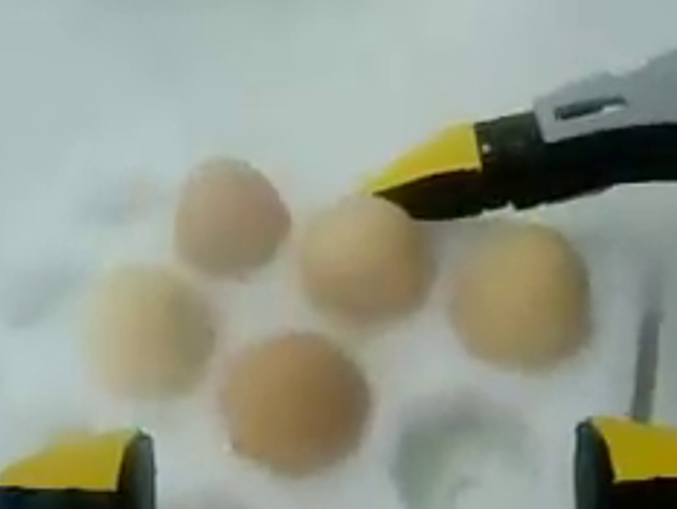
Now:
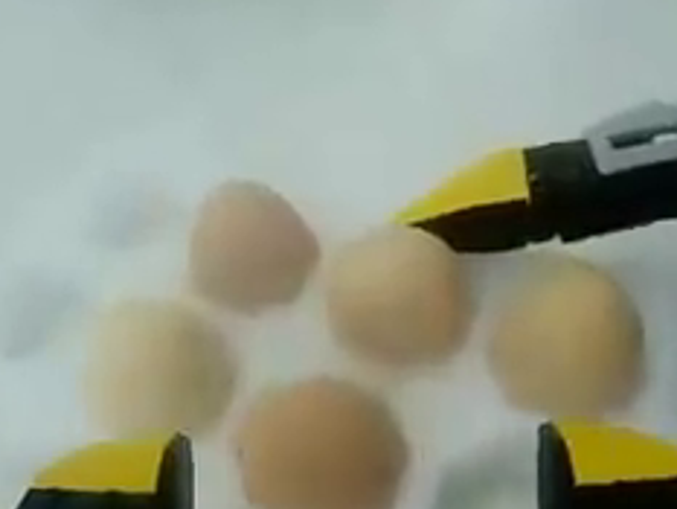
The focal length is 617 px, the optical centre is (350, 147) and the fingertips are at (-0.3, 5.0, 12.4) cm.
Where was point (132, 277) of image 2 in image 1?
[125, 249]
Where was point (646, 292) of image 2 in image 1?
[598, 252]
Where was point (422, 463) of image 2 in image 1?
[386, 407]
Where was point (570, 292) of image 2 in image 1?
[523, 253]
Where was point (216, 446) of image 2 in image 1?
[202, 400]
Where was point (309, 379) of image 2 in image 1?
[285, 335]
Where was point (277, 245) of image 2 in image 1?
[254, 217]
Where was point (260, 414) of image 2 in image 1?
[241, 368]
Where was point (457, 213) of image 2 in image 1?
[415, 182]
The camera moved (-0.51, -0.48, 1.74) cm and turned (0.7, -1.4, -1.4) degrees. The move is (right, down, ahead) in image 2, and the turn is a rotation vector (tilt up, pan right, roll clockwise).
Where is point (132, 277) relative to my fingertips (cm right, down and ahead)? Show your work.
Same point in image 1: (125, 249)
Lens distortion: noticeable, but triangulation still works here
Corrected for the turn = (125, 249) rotated by (-0.7, 1.4, 1.4) degrees = (139, 251)
Parallax in y = 251 − 277 = -26 px
Pixels from centre = 251 − 147 = 104 px
Depth = (focal length × move down − pixels from centre × move ahead) ÷ parallax = (617 × (-0.48) − 104 × 1.74) ÷ (-26) = (-296.16 − 180.96) ÷ (-26) = -477.12 ÷ (-26) = 18.4 cm
Right of the camera ≈ -6.9 cm
Down from the camera ≈ 4.1 cm
From the fingertips = (right, down, depth) − fingertips = (-6.9, 4.1, 18.4) − (-0.3, 5.0, 12.4) = (-6.6, -0.9, 6.0) cm
Is that point where the fingertips would close? no
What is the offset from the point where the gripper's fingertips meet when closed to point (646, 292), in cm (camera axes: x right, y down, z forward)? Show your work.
Same point in image 1: (598, 252)
Lens distortion: too large to triangulate
Depth ≈ 17.6 cm
Right of the camera ≈ 9.4 cm
Down from the camera ≈ 4.6 cm
From the fingertips = (right, down, depth) − fingertips = (9.4, 4.6, 17.6) − (-0.3, 5.0, 12.4) = (9.7, -0.4, 5.2) cm
Is that point where the fingertips would close? no
